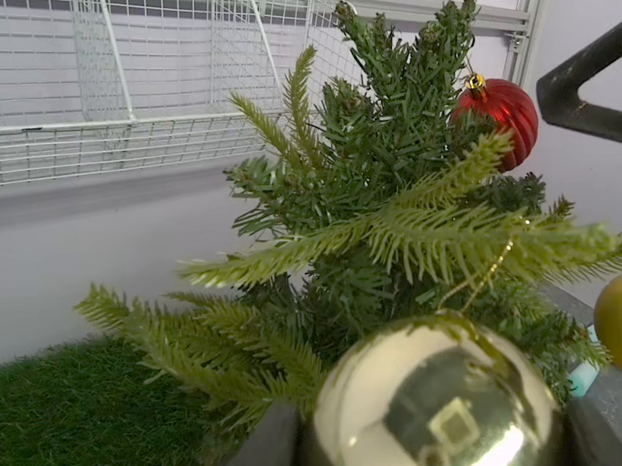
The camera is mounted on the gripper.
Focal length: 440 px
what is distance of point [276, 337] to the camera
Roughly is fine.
9 inches.

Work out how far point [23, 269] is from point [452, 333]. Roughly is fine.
20 inches.

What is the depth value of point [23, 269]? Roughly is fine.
20 inches.

